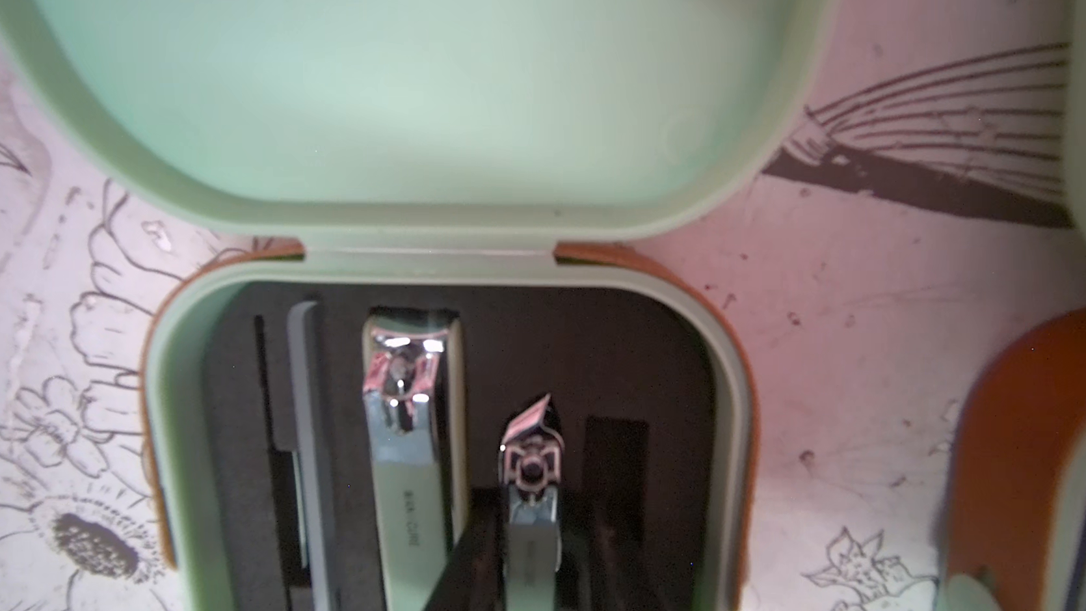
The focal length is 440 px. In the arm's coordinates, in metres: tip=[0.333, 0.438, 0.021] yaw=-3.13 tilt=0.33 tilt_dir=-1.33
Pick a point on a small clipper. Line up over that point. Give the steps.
Small clipper: at (530, 453)
Going straight down, the gripper lands at: (547, 526)
Offset right in the image ~ -0.003 m
Offset up in the image ~ 0.021 m
Image right, in the arm's axes = (cos(yaw), sin(yaw)) = (cos(-3.13), sin(-3.13)) = (-1.000, -0.012)
Image up, in the arm's axes = (-sin(yaw), cos(yaw)) = (0.012, -1.000)
Move = offset right * image right + offset up * image up = -0.003 * (-1.000, -0.012) + 0.021 * (0.012, -1.000) = (0.003, -0.021) m
Target = tip + move = (0.333, 0.438) + (0.003, -0.021) = (0.336, 0.417) m
Length of the move = sqrt(0.003**2 + (-0.021)**2) = 0.021 m
Lined up to begin with (within 0.02 m)? 0.021 >= 0.02, so no
